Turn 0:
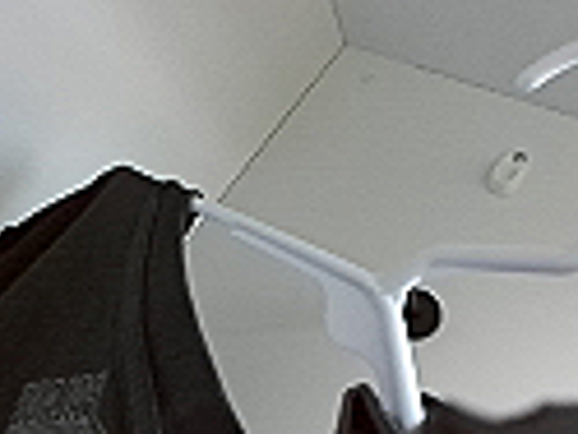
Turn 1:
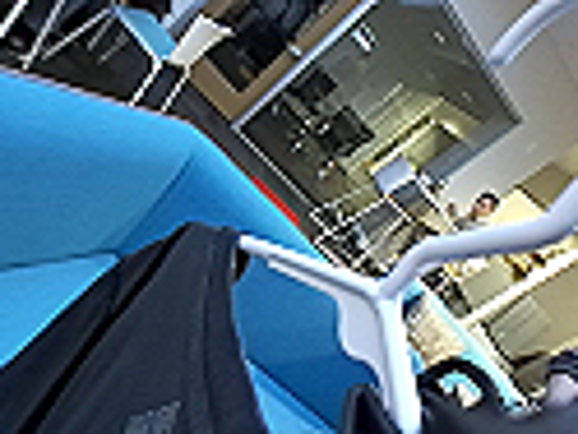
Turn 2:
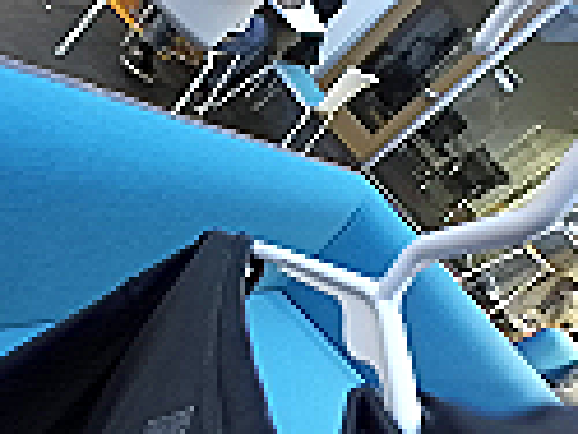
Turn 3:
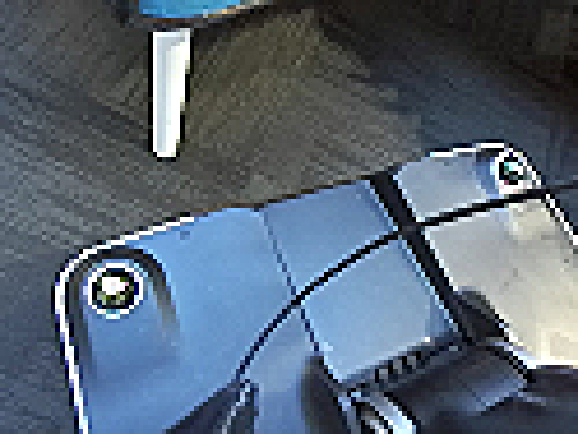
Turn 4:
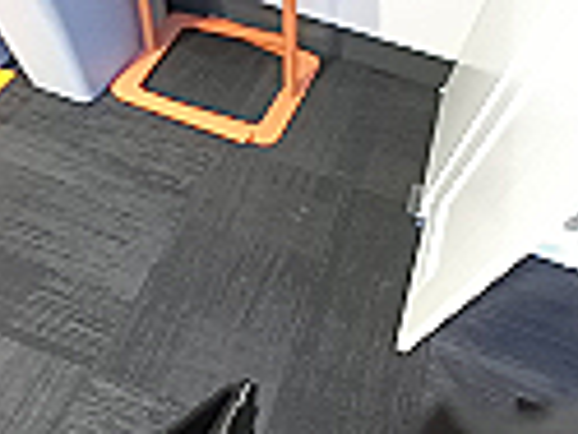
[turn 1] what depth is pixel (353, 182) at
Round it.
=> About 425 cm.
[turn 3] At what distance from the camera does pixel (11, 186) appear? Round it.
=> About 70 cm.
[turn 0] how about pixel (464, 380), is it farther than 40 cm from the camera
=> No.
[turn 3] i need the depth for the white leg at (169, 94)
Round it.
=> About 66 cm.
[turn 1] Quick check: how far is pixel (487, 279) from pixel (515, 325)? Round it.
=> About 55 cm.
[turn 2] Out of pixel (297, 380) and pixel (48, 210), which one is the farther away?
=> Pixel (297, 380).
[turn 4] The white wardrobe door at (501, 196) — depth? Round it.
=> About 59 cm.
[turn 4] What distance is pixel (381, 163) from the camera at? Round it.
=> About 113 cm.
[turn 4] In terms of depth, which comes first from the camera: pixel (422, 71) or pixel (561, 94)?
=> Pixel (561, 94).
